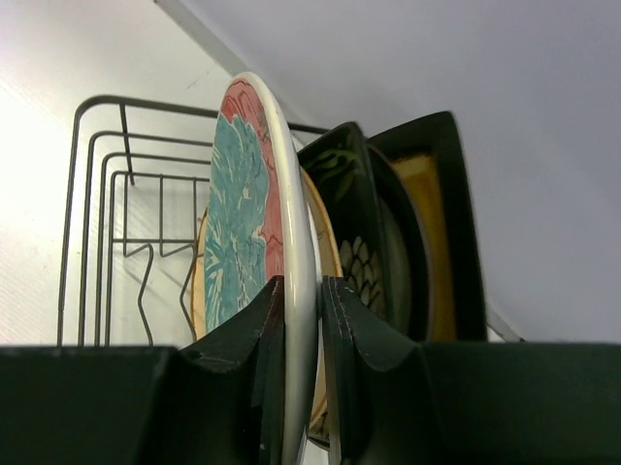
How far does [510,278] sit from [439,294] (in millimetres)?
297

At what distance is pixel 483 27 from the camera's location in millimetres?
296

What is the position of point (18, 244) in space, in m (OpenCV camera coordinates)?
(-0.236, 0.011, 0.309)

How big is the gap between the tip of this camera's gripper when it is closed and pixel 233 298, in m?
0.104

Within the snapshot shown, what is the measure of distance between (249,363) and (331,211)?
21.1 cm

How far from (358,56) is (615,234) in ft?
0.992

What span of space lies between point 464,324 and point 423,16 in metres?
0.249

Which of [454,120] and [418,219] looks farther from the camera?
[454,120]

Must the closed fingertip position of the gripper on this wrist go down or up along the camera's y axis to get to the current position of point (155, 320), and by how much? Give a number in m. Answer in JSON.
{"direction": "down", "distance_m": 0.059}

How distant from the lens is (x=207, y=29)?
1.462 feet

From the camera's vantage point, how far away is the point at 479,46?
30.9 cm

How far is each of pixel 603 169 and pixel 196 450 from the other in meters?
0.397

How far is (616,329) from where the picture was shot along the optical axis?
44.5cm

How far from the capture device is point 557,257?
0.420 m

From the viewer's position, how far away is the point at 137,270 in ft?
1.129

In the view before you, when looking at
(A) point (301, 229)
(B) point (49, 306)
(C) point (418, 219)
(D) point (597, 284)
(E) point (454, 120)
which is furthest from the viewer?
(D) point (597, 284)

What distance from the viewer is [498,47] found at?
0.302m

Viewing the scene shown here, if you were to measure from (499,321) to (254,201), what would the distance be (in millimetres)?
479

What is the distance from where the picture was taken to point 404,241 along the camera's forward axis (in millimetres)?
224

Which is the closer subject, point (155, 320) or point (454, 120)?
point (454, 120)

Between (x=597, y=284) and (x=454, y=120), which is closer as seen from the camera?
(x=454, y=120)

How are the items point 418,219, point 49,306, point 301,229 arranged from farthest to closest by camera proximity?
1. point 49,306
2. point 418,219
3. point 301,229

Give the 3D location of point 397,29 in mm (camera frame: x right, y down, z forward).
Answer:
(80, -178, 335)

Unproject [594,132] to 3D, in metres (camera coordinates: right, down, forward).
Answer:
(0.234, -0.080, 0.308)

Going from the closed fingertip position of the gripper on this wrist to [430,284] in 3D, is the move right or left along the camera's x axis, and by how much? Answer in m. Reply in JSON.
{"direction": "right", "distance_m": 0.067}

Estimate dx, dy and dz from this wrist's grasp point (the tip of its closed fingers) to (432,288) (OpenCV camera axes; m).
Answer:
(0.069, 0.011, 0.061)

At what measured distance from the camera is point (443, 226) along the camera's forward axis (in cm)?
25.2
